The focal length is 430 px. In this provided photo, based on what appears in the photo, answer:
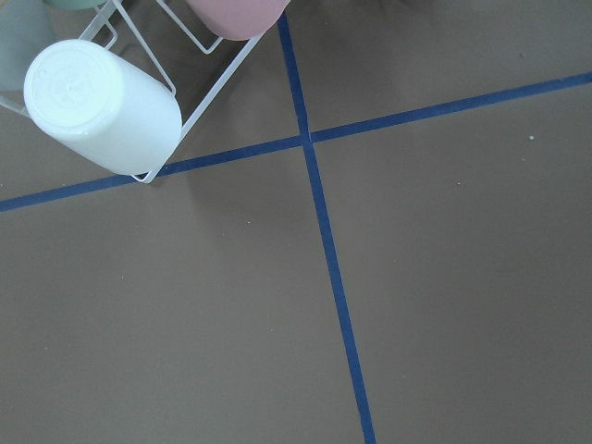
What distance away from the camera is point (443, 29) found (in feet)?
1.278

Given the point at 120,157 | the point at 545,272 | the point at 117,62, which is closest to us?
the point at 117,62

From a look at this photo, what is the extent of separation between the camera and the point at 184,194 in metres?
0.397

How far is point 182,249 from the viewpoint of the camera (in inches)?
15.59

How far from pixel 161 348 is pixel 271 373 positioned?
10.4 centimetres

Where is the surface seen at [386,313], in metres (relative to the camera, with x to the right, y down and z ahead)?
(0.081, 0.080, 0.388)

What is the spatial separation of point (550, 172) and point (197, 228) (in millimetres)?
323

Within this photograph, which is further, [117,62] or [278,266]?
[278,266]

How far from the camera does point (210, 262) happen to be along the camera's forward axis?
1.295 feet

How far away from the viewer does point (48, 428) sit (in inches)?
15.67

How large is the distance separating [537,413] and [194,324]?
0.318 metres

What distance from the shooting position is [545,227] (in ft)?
1.259

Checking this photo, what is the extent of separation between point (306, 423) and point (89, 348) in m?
0.211

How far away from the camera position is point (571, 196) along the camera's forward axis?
15.08 inches

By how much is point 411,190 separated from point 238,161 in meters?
0.159

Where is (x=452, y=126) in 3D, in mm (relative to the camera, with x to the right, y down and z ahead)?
(141, -89, 388)

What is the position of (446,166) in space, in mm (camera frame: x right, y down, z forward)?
(135, -53, 388)

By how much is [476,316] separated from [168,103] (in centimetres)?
31.2

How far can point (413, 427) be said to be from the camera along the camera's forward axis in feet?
1.263

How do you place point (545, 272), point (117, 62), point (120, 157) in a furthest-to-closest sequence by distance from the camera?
point (545, 272) → point (120, 157) → point (117, 62)

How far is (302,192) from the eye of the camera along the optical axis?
1.288ft

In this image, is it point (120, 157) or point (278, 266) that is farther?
point (278, 266)

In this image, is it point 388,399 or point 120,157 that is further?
point 388,399
